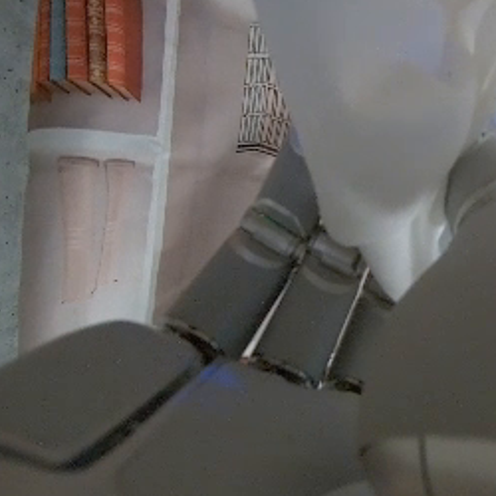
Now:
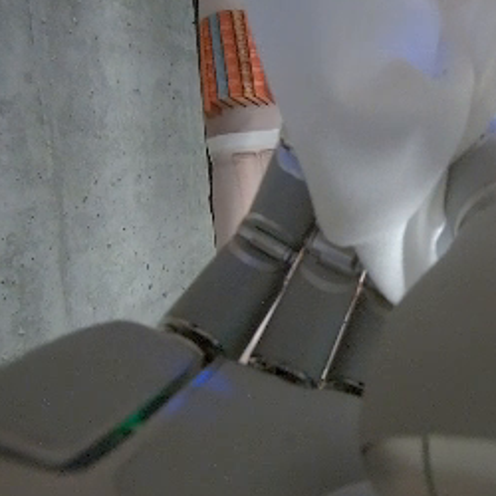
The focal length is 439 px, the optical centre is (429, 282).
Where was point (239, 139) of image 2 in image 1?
[73, 138]
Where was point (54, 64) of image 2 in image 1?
out of view
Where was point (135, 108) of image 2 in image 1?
out of view
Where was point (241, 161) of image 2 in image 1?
[71, 168]
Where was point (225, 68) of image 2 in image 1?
[64, 39]
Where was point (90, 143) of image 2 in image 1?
out of view
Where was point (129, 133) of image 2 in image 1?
out of view
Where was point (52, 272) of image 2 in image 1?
out of view
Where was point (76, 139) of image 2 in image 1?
out of view
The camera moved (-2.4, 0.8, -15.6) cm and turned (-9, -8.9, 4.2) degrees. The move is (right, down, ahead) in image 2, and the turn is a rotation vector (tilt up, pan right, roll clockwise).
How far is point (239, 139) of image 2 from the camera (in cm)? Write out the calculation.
In image 1: (73, 138)
Lens distortion: small, but non-square pixels can throw off triangulation
Depth by eye ~ 60.3 cm
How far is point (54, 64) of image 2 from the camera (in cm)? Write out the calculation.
In image 1: out of view, so can't triangulate
Depth by eye ~ 50.2 cm
